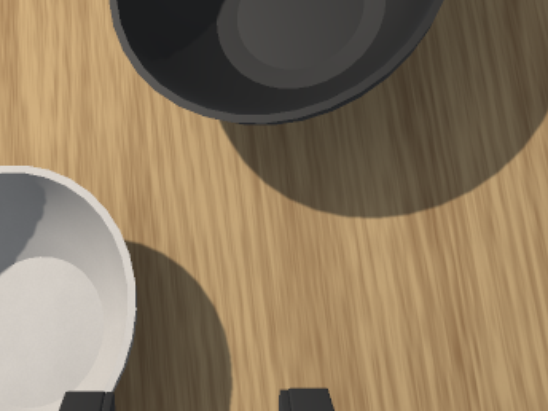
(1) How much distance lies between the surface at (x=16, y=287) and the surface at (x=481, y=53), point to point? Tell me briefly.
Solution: The distance of the surface at (x=16, y=287) from the surface at (x=481, y=53) is about 7.9 in.
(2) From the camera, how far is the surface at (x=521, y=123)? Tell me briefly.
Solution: Seen from the camera, the surface at (x=521, y=123) lies at a depth of 12.9 in.
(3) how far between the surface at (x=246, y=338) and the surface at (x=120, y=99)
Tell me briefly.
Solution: Going straight from the surface at (x=246, y=338) to the surface at (x=120, y=99) covers 4.6 in.
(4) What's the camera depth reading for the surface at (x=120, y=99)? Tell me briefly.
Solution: The surface at (x=120, y=99) sits 14.7 in from the camera.
